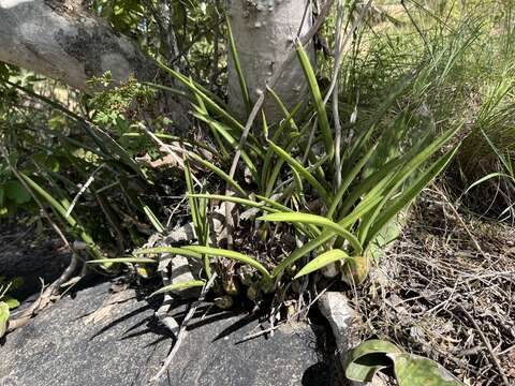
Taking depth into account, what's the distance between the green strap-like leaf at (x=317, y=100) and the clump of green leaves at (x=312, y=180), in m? 0.155 m
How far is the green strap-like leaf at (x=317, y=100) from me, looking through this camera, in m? 1.169 m
